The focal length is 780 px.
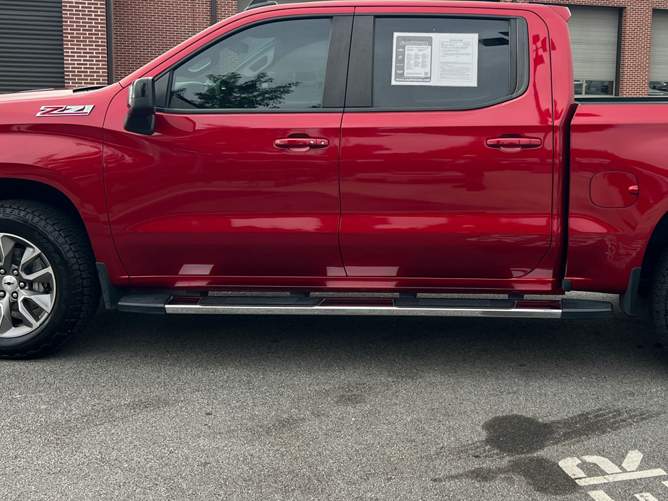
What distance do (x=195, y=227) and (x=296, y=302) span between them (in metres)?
0.67

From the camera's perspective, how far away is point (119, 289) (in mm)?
4572

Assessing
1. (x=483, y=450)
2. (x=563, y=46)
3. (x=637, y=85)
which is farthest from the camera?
(x=637, y=85)

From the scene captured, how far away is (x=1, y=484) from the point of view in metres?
3.16

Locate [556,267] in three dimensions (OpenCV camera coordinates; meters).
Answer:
(1.19, 0.10, 4.08)

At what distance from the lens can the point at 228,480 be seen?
311 centimetres

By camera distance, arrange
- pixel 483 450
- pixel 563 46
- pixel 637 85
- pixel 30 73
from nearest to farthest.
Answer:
pixel 483 450, pixel 563 46, pixel 30 73, pixel 637 85

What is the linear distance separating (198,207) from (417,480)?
6.30 ft

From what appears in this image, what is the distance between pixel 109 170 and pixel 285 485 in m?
2.07

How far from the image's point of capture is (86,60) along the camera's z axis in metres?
16.8

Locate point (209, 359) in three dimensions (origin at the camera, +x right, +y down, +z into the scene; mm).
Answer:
(-692, 606, 4546)

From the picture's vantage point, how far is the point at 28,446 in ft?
11.5

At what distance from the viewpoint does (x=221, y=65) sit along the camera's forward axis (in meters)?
4.24

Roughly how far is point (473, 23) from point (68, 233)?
2487 mm

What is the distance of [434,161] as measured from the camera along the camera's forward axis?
3.97 meters

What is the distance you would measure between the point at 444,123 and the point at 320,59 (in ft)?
2.55

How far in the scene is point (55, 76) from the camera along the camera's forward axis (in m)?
17.0

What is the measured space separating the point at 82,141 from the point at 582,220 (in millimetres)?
2682

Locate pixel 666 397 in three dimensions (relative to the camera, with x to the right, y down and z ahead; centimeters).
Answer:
(167, 75, 381)

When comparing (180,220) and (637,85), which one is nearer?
(180,220)

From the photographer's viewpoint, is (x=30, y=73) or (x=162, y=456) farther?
(x=30, y=73)

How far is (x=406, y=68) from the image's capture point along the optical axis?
4.12m

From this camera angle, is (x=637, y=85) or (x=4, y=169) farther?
(x=637, y=85)
